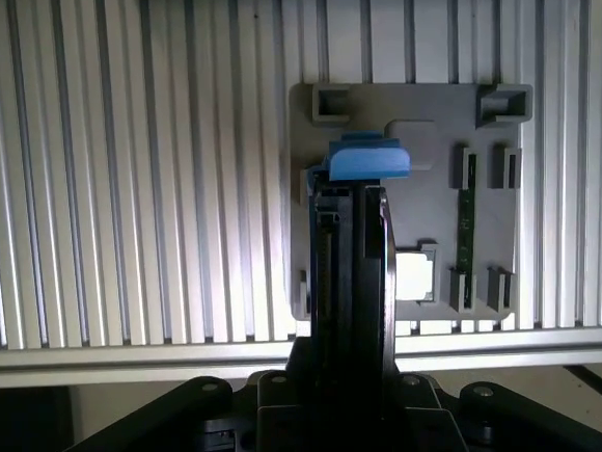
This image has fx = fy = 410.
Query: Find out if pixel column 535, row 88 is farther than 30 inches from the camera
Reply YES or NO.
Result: NO.
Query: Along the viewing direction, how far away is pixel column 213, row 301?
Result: 15.7 inches.
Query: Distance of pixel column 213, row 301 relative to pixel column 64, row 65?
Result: 10.2 inches.
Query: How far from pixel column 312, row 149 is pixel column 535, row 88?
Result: 8.6 inches.
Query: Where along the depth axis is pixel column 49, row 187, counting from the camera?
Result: 15.2 inches.
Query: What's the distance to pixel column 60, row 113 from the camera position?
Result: 15.0 inches.
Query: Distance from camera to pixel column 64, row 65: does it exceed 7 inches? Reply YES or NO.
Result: YES.
